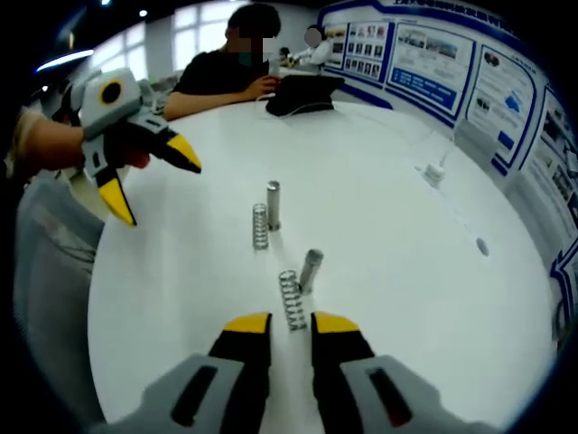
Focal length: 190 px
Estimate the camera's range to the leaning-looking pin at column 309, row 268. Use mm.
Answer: 124
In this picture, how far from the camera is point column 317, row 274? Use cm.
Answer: 17.3
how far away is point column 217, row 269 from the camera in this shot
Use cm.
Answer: 16.7
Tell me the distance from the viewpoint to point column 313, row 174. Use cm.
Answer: 27.5
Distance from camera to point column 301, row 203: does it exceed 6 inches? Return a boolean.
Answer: True
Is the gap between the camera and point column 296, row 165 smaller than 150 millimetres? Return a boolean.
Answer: False
